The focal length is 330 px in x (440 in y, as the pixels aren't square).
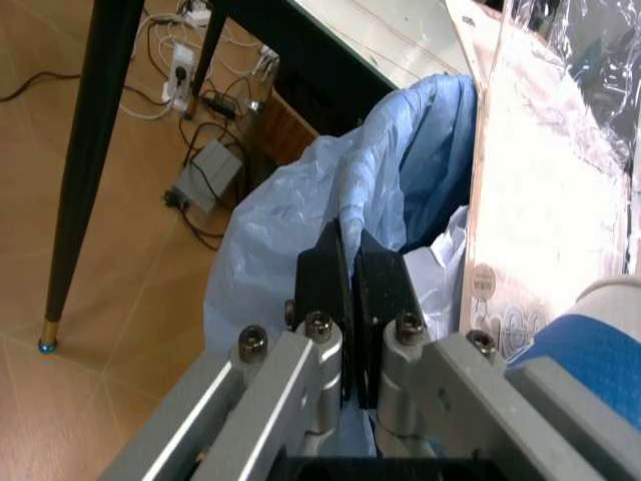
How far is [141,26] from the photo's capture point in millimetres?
1324

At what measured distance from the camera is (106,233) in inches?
35.01

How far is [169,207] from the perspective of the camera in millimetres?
1023

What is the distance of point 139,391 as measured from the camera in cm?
76.7

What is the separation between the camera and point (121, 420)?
725 millimetres

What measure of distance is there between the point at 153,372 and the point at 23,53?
0.877 meters

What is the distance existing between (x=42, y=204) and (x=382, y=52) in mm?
947

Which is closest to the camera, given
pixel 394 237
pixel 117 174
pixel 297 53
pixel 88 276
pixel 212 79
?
pixel 394 237

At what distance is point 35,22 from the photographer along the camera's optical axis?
1078 millimetres

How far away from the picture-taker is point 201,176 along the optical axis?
41.92 inches

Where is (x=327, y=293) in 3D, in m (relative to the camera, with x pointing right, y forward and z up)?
(0.003, 0.101, -0.012)

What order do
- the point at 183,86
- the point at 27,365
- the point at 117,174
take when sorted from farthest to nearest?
the point at 183,86
the point at 117,174
the point at 27,365

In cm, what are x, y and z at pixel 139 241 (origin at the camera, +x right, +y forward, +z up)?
(-51.4, 92.8, 0.2)

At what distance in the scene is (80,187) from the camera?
48.3 centimetres

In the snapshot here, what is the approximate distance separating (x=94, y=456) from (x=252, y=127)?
1.001 metres

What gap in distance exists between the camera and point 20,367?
0.679 metres

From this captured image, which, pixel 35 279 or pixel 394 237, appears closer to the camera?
pixel 394 237

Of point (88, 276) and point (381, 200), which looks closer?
point (381, 200)

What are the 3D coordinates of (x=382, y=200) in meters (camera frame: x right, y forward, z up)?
(0.032, 0.164, 0.016)

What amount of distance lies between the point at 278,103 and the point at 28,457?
884 mm

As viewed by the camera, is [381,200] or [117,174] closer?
[381,200]

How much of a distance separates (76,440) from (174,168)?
25.72 inches

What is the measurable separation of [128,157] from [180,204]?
0.202m
